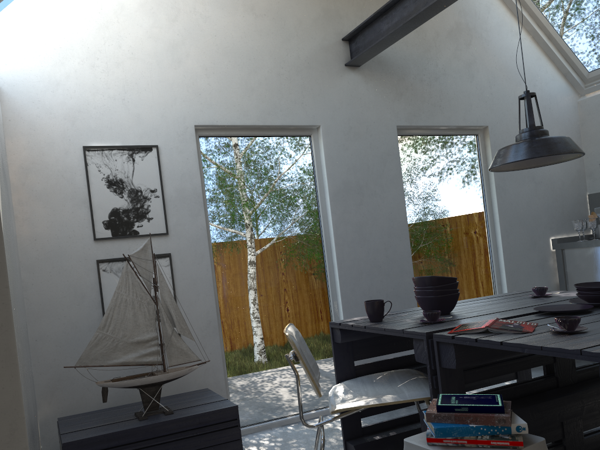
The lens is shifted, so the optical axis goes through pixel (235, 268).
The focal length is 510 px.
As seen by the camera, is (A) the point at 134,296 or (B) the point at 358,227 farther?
(B) the point at 358,227

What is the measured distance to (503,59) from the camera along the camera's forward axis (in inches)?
177

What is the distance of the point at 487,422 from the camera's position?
164 centimetres

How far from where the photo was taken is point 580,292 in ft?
7.93

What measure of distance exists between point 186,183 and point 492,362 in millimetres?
2078

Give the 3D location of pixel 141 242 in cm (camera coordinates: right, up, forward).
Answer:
(-60, 17, 326)

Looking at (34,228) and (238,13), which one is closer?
(34,228)

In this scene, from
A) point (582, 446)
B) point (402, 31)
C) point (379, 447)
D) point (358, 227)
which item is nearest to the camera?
point (582, 446)

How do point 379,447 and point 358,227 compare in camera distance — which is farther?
point 358,227

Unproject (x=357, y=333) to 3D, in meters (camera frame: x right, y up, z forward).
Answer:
(0.67, -0.36, 2.85)

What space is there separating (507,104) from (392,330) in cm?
321

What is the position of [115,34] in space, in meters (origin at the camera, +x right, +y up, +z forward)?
(-0.75, 1.48, 3.25)

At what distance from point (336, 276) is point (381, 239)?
0.49 m

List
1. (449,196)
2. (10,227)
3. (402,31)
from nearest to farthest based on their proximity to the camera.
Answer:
(10,227) → (402,31) → (449,196)

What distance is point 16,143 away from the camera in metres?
3.01

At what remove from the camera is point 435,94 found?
166 inches

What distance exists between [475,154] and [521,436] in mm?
3427

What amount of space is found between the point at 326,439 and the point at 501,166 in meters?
1.93

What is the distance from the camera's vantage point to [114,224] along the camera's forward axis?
10.5ft

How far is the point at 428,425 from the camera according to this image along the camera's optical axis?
179 cm

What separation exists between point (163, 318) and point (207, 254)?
0.73 meters

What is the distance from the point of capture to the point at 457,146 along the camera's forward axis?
14.3 feet

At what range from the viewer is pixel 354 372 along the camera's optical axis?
2.93 meters
